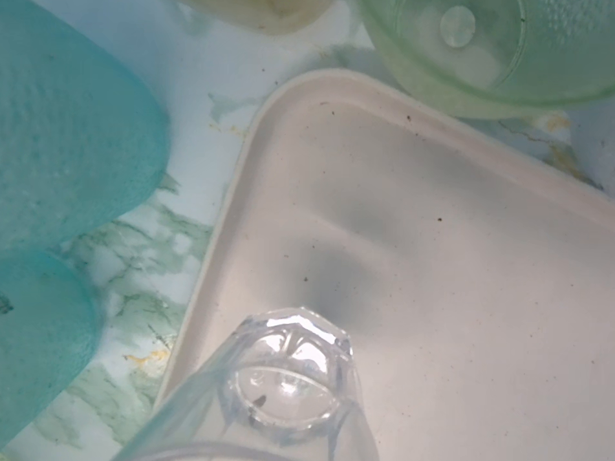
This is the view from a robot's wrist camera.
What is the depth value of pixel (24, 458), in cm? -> 22.3 centimeters
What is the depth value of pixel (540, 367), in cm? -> 16.8 centimeters
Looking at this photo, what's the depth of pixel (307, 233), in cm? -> 17.9 centimeters
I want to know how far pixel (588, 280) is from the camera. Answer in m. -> 0.160 meters
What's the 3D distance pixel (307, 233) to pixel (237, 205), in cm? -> 2.9 centimeters
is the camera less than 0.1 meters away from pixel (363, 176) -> no
